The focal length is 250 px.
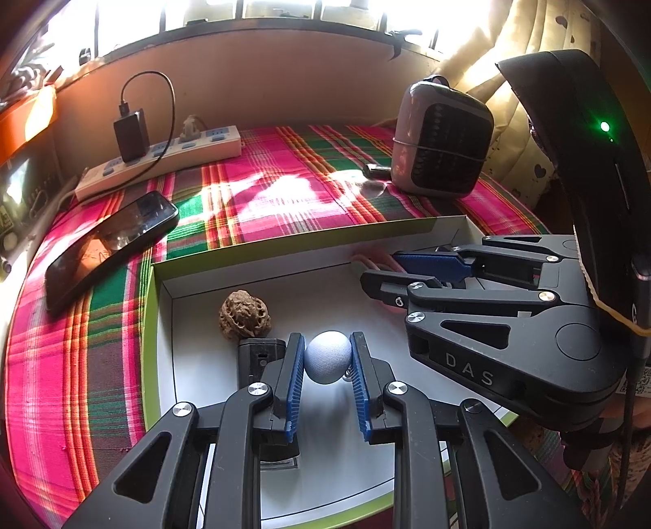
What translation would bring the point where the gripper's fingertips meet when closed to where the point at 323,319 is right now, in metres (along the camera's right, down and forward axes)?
(-0.001, -0.009, 0.021)

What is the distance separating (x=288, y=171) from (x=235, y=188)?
68mm

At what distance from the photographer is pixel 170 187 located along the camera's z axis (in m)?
0.236

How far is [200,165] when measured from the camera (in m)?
0.269

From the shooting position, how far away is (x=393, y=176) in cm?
25.6

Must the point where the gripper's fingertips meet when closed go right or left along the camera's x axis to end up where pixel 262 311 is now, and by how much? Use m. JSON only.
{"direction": "left", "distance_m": 0.033}

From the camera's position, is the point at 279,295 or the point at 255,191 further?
the point at 255,191

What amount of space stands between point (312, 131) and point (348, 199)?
0.227 meters

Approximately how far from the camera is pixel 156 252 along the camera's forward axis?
173 millimetres

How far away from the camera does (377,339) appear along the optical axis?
5.77 inches

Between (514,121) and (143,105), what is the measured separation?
34.24 inches

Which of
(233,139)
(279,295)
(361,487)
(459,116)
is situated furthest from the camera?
(233,139)

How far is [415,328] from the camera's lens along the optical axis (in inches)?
3.33

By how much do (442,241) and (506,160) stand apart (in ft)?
1.967

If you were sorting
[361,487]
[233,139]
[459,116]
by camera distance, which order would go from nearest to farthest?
1. [361,487]
2. [459,116]
3. [233,139]

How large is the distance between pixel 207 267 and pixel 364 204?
16.3 centimetres

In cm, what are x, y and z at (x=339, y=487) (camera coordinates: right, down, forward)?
(0.7, 10.3, 9.0)

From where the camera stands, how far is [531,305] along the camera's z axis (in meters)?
0.068

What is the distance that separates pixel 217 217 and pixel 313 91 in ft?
1.149

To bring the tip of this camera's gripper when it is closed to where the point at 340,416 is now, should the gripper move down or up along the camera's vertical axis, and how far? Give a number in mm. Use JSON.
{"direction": "down", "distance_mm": 38}

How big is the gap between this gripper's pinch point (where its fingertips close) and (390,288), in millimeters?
45

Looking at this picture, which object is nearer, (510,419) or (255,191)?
(510,419)

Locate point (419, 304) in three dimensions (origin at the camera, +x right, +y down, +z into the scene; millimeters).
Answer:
(41, 12, 105)

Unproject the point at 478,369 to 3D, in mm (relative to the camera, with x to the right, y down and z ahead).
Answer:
(45, 27, 61)

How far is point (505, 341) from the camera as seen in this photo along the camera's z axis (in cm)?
6.3

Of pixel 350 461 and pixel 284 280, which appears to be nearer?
pixel 350 461

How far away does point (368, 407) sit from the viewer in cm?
7.2
